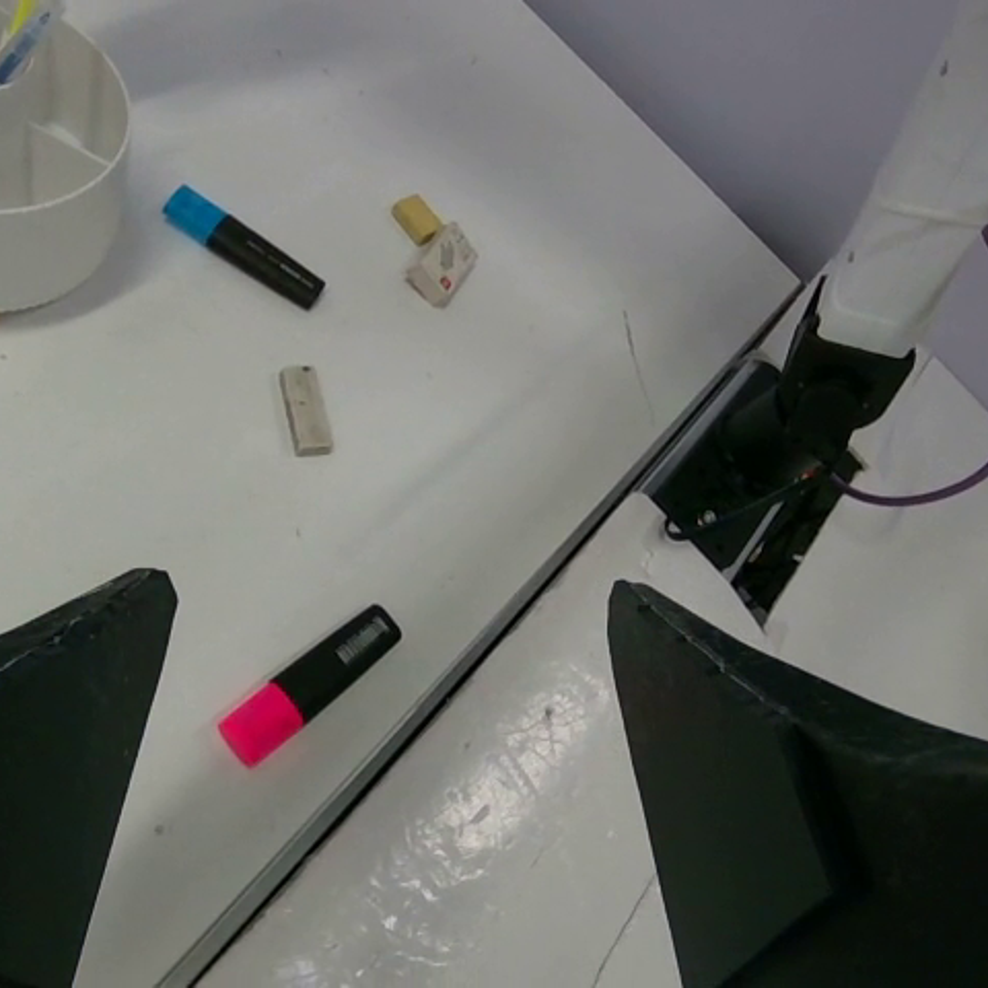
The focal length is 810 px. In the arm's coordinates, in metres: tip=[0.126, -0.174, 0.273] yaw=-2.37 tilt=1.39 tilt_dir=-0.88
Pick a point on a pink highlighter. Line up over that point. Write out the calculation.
Pink highlighter: at (274, 715)
Where the gripper would land: (182, 791)
Offset right in the picture ≈ 0.036 m
Offset up in the picture ≈ 0.034 m
Picture right, in the arm's axes = (cos(yaw), sin(yaw)) = (cos(-2.37), sin(-2.37)) = (-0.717, -0.697)
Picture up, in the arm's axes = (-sin(yaw), cos(yaw)) = (0.697, -0.717)
Move = offset right × picture right + offset up × picture up = 0.036 × (-0.717, -0.697) + 0.034 × (0.697, -0.717) = (-0.002, -0.049) m
Goal = tip + move = (0.126, -0.174) + (-0.002, -0.049) = (0.124, -0.223) m
Length of the move = √((-0.002)² + (-0.049)²) = 0.049 m
Lined up before the move (within 0.02 m)? 0.049 ≥ 0.02, so no
